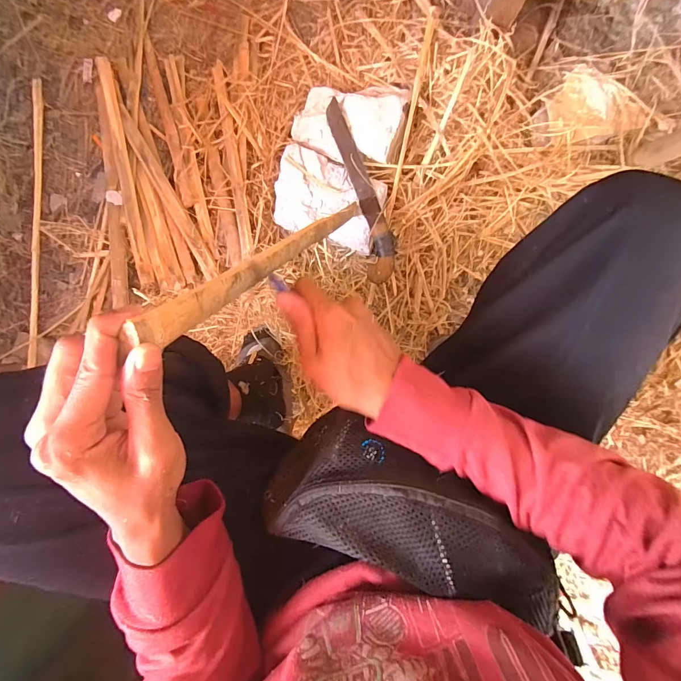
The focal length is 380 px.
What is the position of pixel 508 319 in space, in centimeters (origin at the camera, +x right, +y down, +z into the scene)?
(14.9, -2.1, 35.6)

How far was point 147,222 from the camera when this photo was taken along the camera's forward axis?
0.738 m

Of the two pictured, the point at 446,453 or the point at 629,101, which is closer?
the point at 446,453

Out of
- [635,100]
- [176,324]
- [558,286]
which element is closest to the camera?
[176,324]

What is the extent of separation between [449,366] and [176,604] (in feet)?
0.946

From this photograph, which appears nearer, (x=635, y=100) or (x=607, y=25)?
(x=635, y=100)

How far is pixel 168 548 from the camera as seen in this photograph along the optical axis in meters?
0.237

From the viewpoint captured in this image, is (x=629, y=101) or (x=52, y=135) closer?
(x=629, y=101)

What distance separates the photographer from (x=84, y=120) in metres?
0.785

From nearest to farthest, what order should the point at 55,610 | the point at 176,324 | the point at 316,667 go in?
the point at 176,324 → the point at 316,667 → the point at 55,610

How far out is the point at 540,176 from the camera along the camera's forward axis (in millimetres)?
651

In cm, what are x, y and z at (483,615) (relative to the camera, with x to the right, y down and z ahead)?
(9.0, 17.5, 26.4)

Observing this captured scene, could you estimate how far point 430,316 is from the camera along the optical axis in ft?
2.370

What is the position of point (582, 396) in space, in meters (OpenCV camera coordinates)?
(0.201, 0.045, 0.342)

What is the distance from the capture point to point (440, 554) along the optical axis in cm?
27.6

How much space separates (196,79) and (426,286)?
2.172 feet

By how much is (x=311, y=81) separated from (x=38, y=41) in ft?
2.177

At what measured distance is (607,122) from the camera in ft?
2.201

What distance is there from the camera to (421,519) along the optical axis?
11.00 inches

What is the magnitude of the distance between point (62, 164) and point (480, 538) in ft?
3.415

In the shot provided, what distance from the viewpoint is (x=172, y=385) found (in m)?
0.424

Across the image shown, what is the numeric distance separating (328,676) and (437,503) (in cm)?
12.9

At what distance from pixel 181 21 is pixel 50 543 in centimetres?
100.9
